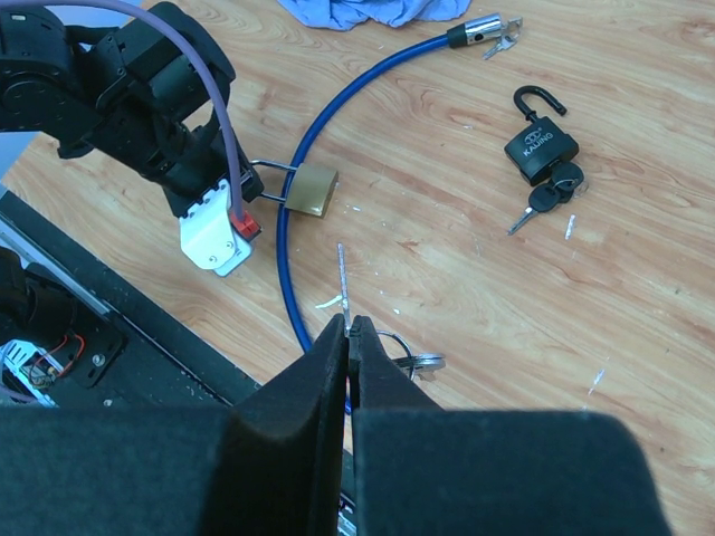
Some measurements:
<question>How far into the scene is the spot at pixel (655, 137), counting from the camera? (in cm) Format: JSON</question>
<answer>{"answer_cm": 46.0}</answer>
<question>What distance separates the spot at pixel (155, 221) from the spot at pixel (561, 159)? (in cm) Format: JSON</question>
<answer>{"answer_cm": 47.7}</answer>
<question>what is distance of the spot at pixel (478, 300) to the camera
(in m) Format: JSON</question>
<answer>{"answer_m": 0.461}</answer>
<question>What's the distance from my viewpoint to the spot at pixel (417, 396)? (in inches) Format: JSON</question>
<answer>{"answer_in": 3.4}</answer>
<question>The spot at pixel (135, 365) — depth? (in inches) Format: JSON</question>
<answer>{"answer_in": 21.6}</answer>
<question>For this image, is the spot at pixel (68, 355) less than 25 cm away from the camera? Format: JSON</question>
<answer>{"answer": false}</answer>
